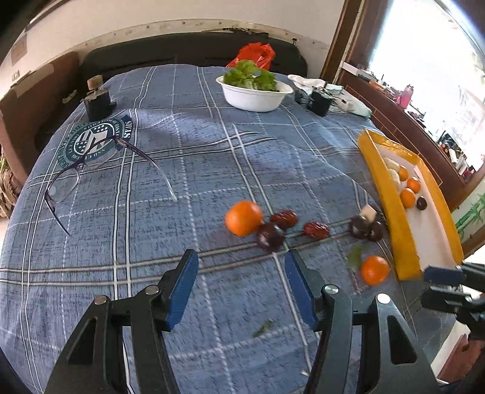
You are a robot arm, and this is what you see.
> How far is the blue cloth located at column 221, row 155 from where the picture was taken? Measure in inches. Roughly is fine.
Estimated at 10 in.
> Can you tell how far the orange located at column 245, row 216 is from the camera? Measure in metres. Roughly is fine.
It's about 0.16 m away.
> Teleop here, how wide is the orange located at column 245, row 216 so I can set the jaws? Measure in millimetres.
I'd say 35 mm.
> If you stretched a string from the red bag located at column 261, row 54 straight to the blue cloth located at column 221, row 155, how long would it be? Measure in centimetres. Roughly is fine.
About 93 cm.
